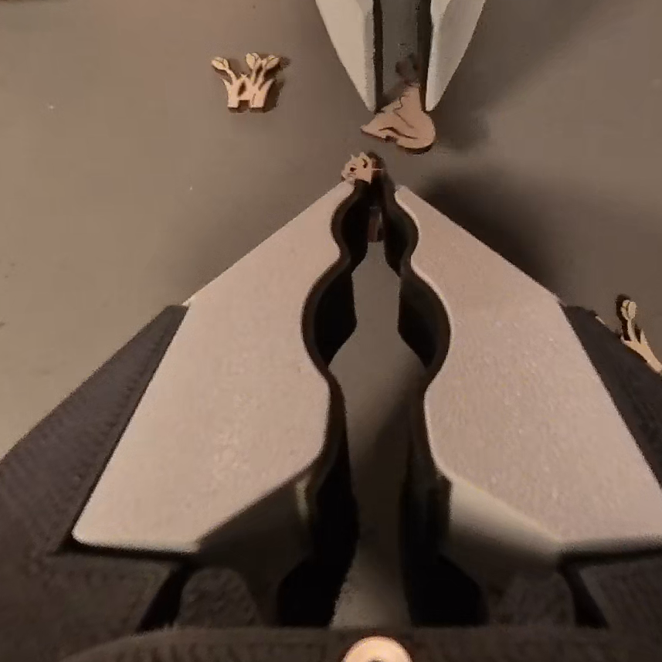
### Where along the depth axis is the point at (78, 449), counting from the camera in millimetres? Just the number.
79

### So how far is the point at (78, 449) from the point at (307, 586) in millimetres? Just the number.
81

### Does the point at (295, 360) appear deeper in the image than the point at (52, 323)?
No.

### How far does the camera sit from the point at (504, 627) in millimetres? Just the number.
60

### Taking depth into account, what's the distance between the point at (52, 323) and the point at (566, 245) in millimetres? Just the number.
135

